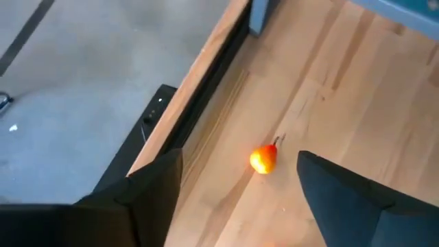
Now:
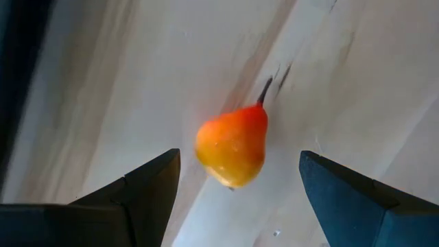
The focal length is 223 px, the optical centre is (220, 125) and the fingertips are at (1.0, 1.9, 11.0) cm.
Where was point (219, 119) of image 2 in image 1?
[259, 149]
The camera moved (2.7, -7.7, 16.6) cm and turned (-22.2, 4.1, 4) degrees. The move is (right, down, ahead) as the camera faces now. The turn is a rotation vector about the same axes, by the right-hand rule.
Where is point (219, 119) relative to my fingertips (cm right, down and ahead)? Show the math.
Match in image 1: (259, 149)
Lens distortion: small
Without the rotation = (259, 149) rotated by (22.2, -4.1, -4) degrees = (242, 59)
Parallax in y = 59 - 119 = -60 px
Pixels from centre = 59 - 125 = -66 px
Depth = (focal length · move down - pixels from centre · move ahead) / parallax = (223 · (-7.7) - (-66) · 16.6) / (-60) = (-1717.1 - (-1095.6)) / (-60) = -621.5 / (-60) = 10.4 cm
Right of the camera = (x - centre x) · depth / focal length = (219 - 220) · 10.4 / 223 = 0.0 cm
Down from the camera = (y - centre y) · depth / focal length = (119 - 125) · 10.4 / 223 = -0.3 cm
From the fingertips = (right, down, depth) - fingertips = (0.0, -0.3, 10.4) - (1.0, 1.9, 11.0) = (-1.0, -2.2, -0.6) cm
Is that point where the fingertips would close? no
